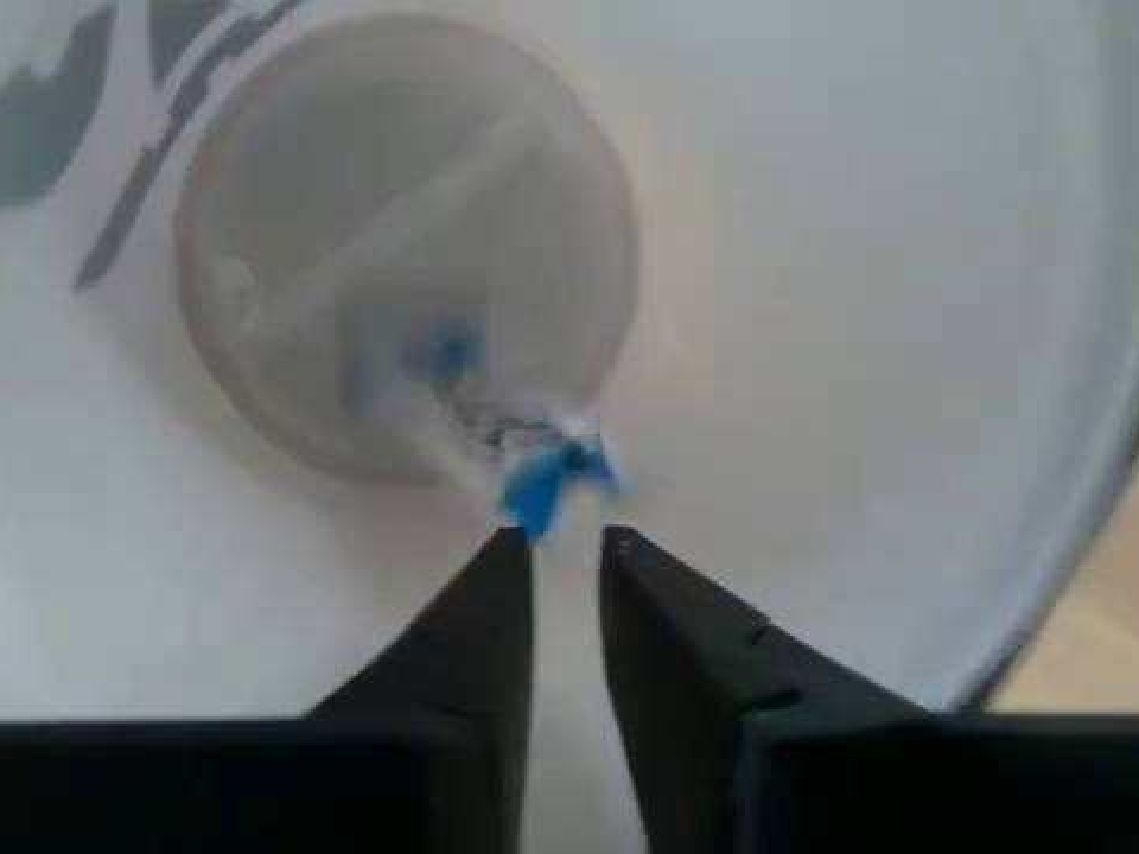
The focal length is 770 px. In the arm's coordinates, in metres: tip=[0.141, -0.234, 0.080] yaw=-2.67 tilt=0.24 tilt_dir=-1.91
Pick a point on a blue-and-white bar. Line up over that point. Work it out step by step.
Blue-and-white bar: at (511, 451)
Where the gripper would land: (483, 435)
Error right in the image: about 0.007 m
Error up in the image: about -0.005 m
Image right, in the arm's axes = (cos(yaw), sin(yaw)) = (cos(-2.67), sin(-2.67)) = (-0.891, -0.454)
Image up, in the arm's axes = (-sin(yaw), cos(yaw)) = (0.454, -0.891)
Move = error right * image right + error up * image up = 0.007 * (-0.891, -0.454) + (-0.005) * (0.454, -0.891) = (-0.009, 0.001) m
Target = tip + move = (0.141, -0.234) + (-0.009, 0.001) = (0.132, -0.233) m
Length of the move = sqrt((-0.009)^2 + 0.001^2) = 0.009 m
Already lined up (within 0.02 m)? 0.009 < 0.02, so yes
